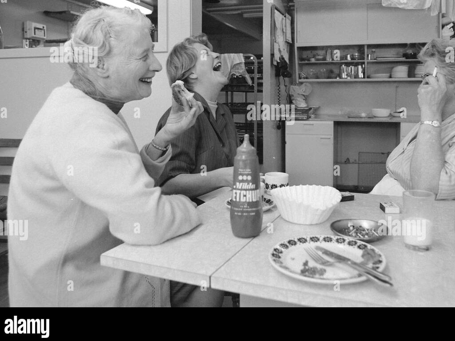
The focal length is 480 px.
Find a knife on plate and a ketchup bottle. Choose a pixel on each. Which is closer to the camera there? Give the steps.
Knife on plate: at (357, 266), depth ≈ 92.6 cm
Ketchup bottle: at (246, 193), depth ≈ 110.7 cm
Depths: 92.6 < 110.7
Closer: knife on plate
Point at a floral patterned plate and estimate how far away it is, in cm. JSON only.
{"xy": [322, 274], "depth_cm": 94.1}
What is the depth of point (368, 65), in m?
4.656
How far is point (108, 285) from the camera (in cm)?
118.4
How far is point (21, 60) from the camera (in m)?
2.787
